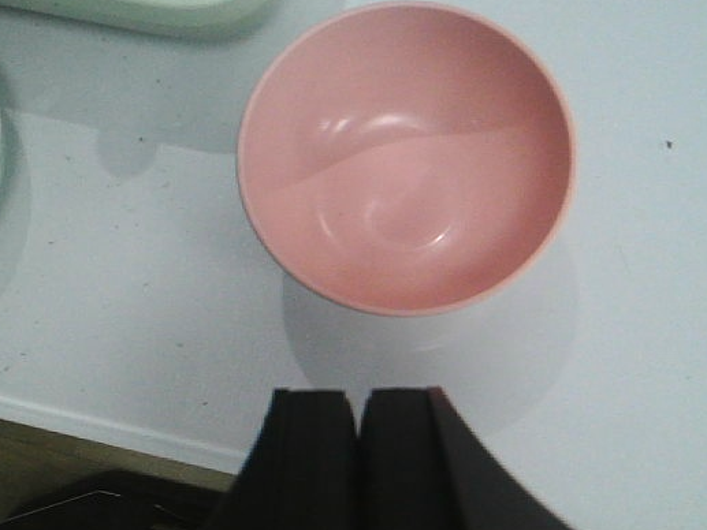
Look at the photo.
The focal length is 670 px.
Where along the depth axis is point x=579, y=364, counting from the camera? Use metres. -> About 0.30 m from the camera.
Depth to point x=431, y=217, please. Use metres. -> Its depth is about 0.31 m.
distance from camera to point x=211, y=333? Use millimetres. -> Looks like 313 mm.
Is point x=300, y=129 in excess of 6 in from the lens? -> Yes
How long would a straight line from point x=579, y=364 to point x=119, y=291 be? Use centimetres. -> Best guess: 21 cm.
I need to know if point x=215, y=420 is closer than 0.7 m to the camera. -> Yes
